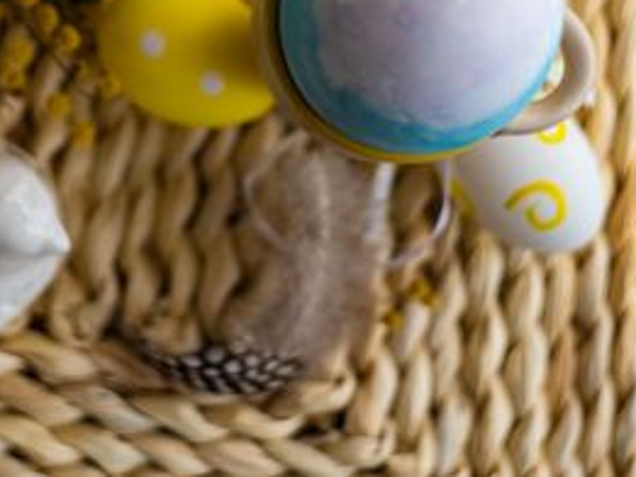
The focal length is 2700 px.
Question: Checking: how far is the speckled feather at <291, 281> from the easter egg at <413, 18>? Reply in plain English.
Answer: About 9.1 cm apart.

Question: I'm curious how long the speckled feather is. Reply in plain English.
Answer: That's around 5.1 cm.

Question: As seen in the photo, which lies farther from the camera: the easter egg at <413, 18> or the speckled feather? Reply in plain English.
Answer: Looks like the speckled feather.

